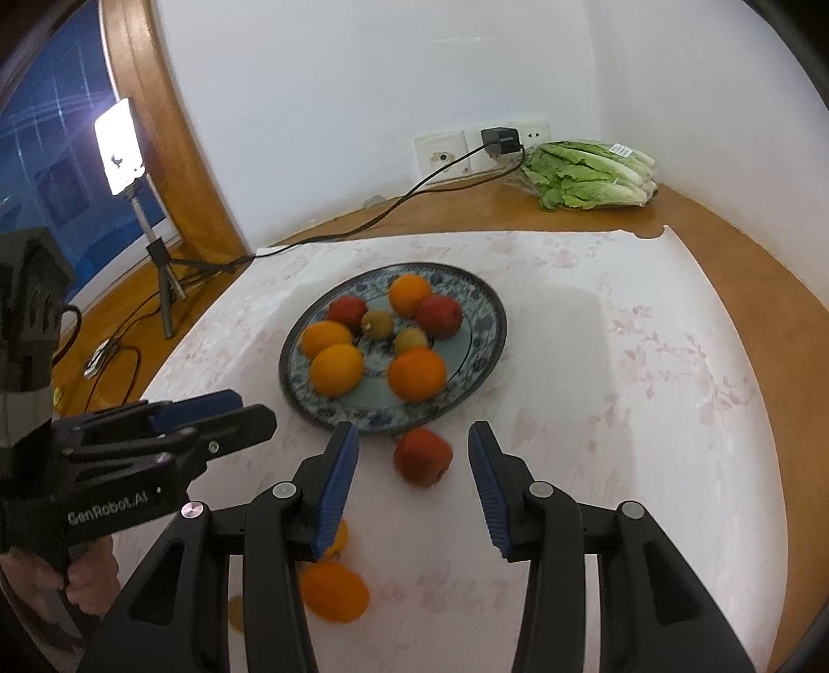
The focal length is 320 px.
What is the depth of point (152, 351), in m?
0.37
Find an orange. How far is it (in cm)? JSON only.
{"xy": [335, 589], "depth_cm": 11.2}
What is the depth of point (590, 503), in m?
0.14
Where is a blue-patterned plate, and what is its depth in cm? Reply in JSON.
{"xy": [481, 321], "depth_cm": 23.5}
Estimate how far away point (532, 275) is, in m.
0.27
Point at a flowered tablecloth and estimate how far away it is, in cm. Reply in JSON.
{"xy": [648, 361], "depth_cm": 18.0}
